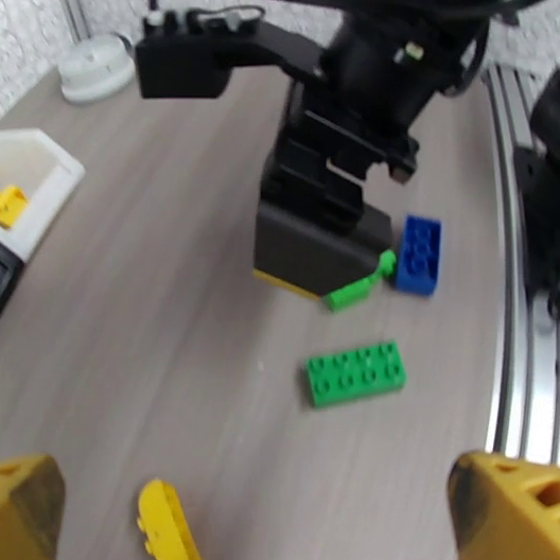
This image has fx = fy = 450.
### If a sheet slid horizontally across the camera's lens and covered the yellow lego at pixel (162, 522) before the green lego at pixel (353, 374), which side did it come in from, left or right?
Left

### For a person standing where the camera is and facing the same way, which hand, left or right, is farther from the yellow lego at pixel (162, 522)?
Right

